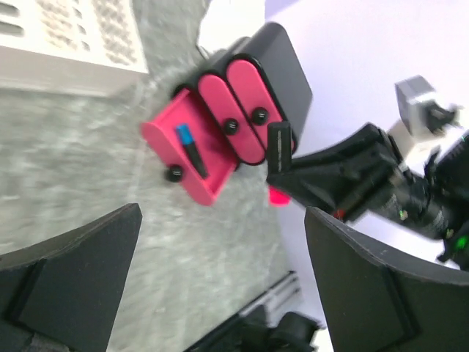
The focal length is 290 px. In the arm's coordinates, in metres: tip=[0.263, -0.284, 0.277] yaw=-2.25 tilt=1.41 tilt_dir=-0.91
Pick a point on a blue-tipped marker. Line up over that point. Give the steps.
Blue-tipped marker: pixel (186, 138)
Going straight down, the gripper lands at: (11, 250)
Error right in the picture ~ 0.192 m
Error up in the picture ~ 0.214 m
Picture right, in the arm's axes = (cos(yaw), sin(yaw)) = (cos(-2.25), sin(-2.25)) = (-0.628, -0.778)
Picture up, in the arm's axes = (-sin(yaw), cos(yaw)) = (0.778, -0.628)
Move = error right * picture right + error up * picture up = 0.192 * (-0.628, -0.778) + 0.214 * (0.778, -0.628) = (0.046, -0.284) m
Target = tip + move = (0.263, -0.284) + (0.046, -0.284) = (0.309, -0.568) m
Length of the move = sqrt(0.046**2 + (-0.284)**2) = 0.288 m
Lined up before the move (within 0.02 m)? 0.288 >= 0.02, so no
